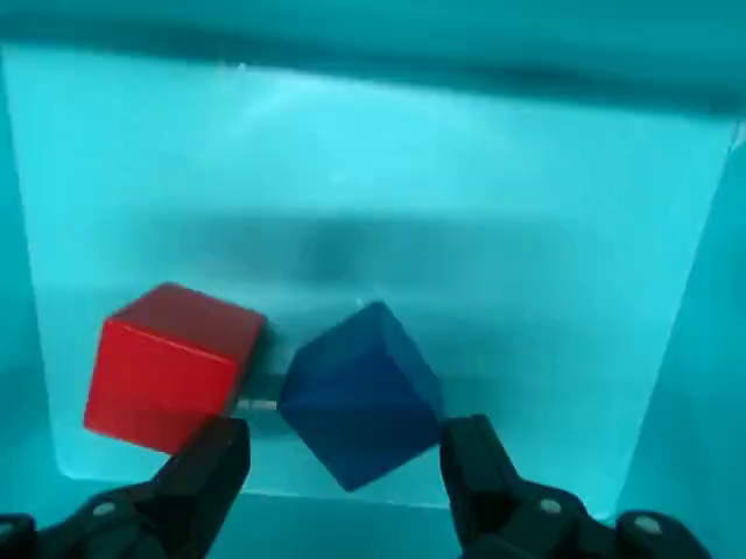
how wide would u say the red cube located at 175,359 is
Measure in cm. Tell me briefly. 5.0 cm, roughly.
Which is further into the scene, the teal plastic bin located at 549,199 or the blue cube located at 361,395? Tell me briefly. Probably the teal plastic bin.
